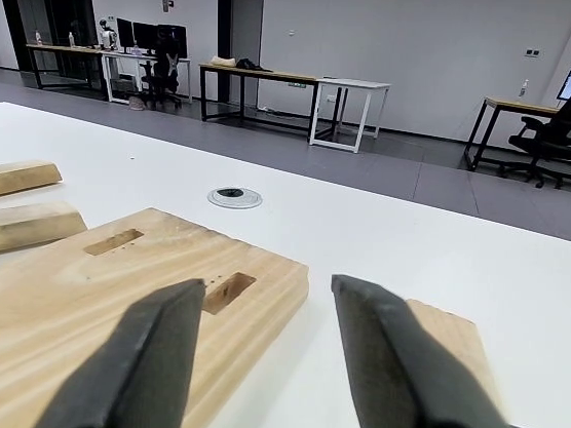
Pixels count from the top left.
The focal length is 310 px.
Pixel x=291, y=325 appears at a camera distance of 17.2 centimeters.
The vector from pixel x=172, y=271 to the seat board at x=78, y=308 has a length of 4.4 centimeters.
The seat board at x=78, y=308 is at a depth of 13.0 centimeters.
From the camera's viewpoint, the closer of pixel x=284, y=188 and pixel x=103, y=310 is pixel x=103, y=310.
